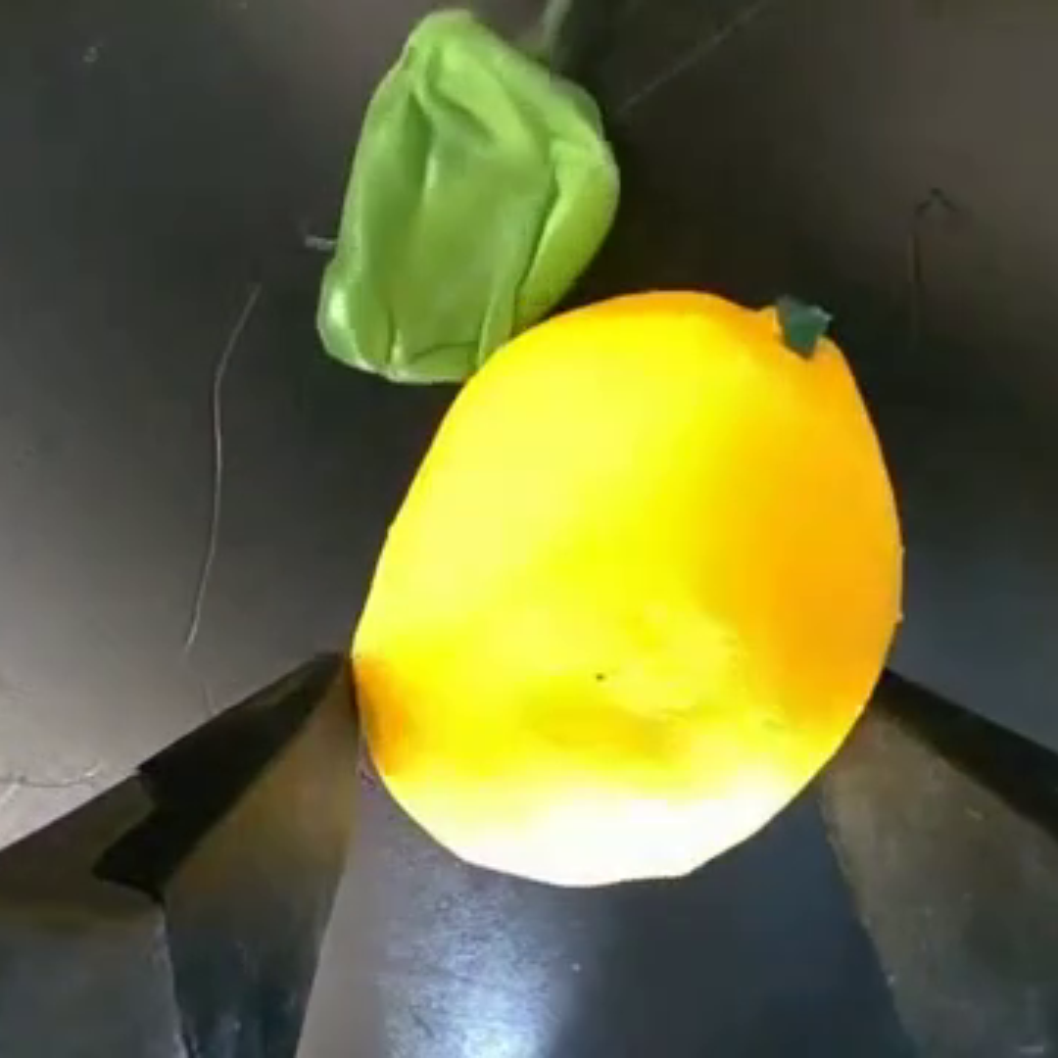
<question>Give the depth of the yellow lemon located at (630, 618) relative to the camera. Use cm. Round it.</question>
<answer>8 cm</answer>
<question>Is the yellow lemon located at (630, 618) more than 3 cm wide, edge to edge? True or false?</question>
<answer>True</answer>
